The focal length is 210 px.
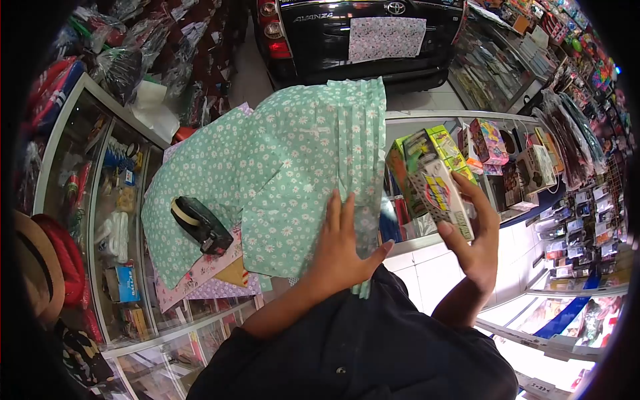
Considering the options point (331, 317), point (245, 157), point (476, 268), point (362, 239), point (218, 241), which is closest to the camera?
point (476, 268)

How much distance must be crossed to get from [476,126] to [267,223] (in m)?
0.556

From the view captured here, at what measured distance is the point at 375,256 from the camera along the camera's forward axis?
30.0 centimetres

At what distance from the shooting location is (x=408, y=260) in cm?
138.1

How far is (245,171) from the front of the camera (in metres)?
0.420

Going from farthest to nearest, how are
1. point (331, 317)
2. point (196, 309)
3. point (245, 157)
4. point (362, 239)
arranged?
point (196, 309) → point (245, 157) → point (362, 239) → point (331, 317)

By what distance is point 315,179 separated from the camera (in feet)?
1.380

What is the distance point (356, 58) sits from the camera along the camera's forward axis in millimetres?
989

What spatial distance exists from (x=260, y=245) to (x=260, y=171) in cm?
15.6

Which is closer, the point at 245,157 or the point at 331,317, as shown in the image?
the point at 331,317

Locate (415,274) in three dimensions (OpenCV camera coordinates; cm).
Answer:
(66.3, 58.3, 136.1)

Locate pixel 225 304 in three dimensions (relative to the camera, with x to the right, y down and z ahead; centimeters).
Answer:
(-60.3, 64.0, 97.8)

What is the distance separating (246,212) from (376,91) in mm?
373

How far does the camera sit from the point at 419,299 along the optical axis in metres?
1.307

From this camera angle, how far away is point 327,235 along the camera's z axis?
13.23 inches

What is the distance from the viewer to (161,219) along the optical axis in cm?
42.6

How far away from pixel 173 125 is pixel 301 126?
786 millimetres

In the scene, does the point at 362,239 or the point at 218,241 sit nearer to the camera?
the point at 362,239

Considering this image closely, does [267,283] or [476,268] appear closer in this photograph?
[476,268]

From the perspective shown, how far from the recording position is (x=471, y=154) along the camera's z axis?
0.408m

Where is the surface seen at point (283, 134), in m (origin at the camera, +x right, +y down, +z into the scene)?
(-0.097, -0.135, 0.426)

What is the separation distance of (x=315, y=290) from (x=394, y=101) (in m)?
1.660

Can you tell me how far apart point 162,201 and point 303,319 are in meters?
0.488
